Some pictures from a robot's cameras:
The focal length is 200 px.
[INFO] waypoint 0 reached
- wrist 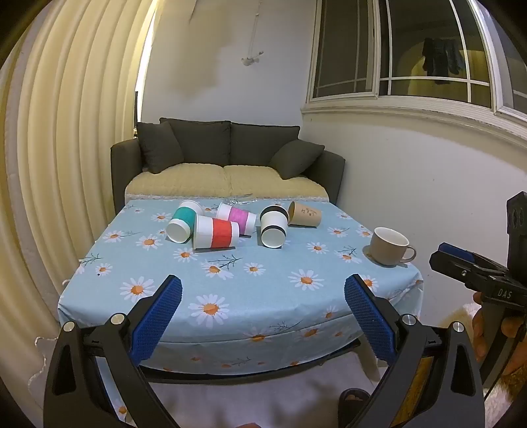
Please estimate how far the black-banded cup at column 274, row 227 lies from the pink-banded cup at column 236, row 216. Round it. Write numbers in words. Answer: nine centimetres
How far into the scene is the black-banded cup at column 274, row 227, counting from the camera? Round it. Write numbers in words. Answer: forty-four centimetres
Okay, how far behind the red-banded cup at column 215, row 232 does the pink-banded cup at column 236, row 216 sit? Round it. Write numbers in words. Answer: seven centimetres
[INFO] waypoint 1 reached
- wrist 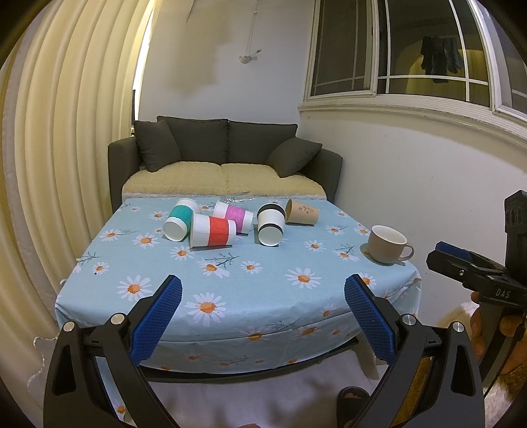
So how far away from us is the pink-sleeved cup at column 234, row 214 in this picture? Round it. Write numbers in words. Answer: forty-six centimetres
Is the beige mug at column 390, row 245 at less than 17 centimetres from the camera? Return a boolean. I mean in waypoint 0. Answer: false
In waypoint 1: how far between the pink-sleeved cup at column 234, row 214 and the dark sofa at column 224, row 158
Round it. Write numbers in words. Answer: one hundred ten centimetres
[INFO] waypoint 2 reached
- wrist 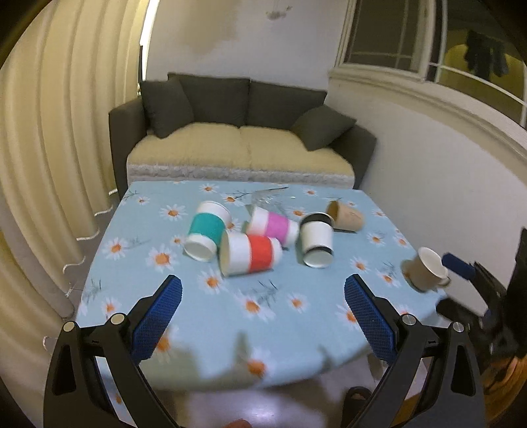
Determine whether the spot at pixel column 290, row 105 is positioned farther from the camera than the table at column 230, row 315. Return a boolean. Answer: true
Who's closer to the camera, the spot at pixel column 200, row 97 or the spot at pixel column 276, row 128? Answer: the spot at pixel column 200, row 97
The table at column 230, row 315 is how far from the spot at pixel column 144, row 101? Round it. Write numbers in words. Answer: ninety-nine centimetres
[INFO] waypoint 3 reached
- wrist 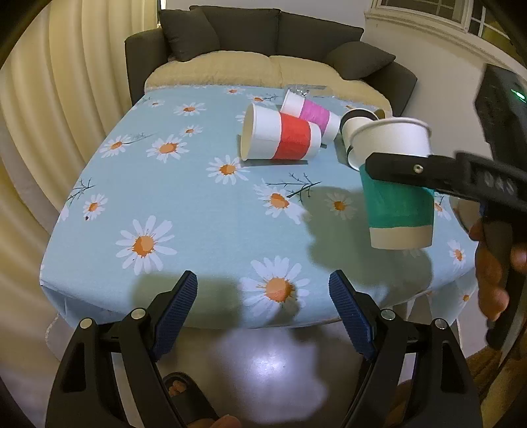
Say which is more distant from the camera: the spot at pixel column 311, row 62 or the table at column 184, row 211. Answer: the spot at pixel column 311, row 62
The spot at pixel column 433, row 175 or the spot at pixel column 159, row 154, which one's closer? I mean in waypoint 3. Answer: the spot at pixel column 433, row 175
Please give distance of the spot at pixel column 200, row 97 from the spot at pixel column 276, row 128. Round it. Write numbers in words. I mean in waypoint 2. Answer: fifty-four centimetres
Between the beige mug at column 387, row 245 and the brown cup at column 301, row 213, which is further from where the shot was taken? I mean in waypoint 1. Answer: the brown cup
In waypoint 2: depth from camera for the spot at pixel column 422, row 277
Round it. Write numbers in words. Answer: thirty-four centimetres
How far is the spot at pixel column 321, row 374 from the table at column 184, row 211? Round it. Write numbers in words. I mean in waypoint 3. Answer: fifty-six centimetres
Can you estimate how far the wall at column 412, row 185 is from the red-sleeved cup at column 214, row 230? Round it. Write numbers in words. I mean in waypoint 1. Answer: eighty centimetres
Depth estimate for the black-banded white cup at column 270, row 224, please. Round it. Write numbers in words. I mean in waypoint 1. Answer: forty-four centimetres
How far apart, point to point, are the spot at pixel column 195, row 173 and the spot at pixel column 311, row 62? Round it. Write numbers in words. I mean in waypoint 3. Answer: one hundred six centimetres
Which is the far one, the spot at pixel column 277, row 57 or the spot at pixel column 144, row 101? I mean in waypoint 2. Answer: the spot at pixel column 277, row 57
